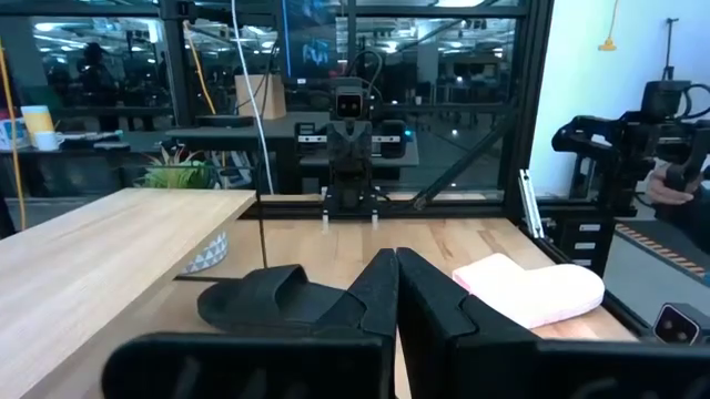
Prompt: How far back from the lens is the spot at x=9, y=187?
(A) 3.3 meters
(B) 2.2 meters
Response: B

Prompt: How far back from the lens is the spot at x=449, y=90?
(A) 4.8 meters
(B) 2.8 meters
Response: B

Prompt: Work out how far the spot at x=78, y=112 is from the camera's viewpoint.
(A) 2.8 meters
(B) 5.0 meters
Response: A

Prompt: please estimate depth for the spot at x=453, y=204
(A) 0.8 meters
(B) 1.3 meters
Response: A

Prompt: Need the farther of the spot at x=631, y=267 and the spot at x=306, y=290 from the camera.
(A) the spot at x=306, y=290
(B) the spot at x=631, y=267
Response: B

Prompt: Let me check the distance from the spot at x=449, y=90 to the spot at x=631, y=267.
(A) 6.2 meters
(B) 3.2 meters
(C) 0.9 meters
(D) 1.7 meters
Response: D

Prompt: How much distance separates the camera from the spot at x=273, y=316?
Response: 0.4 meters.

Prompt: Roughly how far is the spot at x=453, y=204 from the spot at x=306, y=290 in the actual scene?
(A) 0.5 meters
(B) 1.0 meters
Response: A

